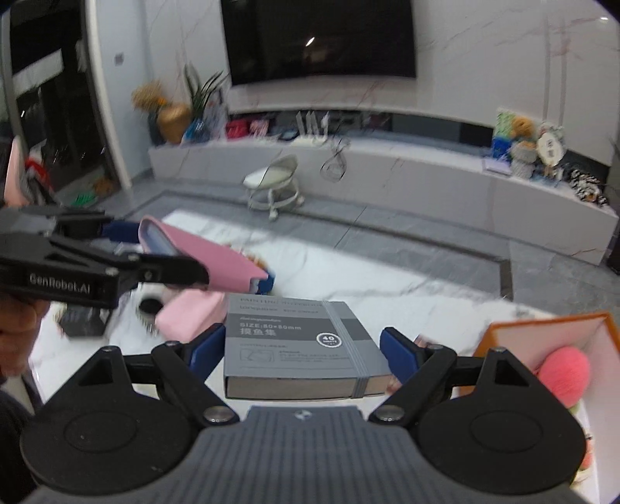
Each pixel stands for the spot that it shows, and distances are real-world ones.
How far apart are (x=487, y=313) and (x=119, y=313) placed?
0.650 m

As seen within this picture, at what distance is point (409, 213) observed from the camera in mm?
1446

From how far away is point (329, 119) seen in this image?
1.586 meters

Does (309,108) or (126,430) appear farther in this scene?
(309,108)

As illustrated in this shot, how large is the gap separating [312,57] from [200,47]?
103.7cm

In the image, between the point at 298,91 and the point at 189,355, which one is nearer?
the point at 189,355

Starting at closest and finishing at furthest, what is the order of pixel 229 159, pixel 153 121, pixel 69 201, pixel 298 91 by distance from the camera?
pixel 298 91 → pixel 229 159 → pixel 153 121 → pixel 69 201

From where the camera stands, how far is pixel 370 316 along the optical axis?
42.6 centimetres

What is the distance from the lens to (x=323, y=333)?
0.442ft

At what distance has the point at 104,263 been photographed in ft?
0.390

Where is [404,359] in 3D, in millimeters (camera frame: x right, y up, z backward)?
(39, -38, -103)

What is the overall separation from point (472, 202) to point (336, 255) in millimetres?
1043

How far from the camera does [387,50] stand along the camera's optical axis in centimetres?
112.2

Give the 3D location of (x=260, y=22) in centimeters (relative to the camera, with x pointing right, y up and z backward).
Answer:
(-26.3, 144.5, -129.7)

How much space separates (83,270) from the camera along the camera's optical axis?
4.01 inches

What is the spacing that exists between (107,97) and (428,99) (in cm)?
260.0

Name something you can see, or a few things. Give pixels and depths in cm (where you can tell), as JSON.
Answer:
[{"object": "small chair", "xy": [273, 182], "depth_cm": 146.4}, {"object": "orange box", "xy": [543, 337], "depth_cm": 24.7}, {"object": "pink ball", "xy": [566, 372]}, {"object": "blue plush", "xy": [267, 281]}, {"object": "plush toy", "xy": [149, 306], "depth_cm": 41.3}, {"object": "grey notebook", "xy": [298, 345], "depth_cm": 12.2}]

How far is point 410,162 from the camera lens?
4.227 ft
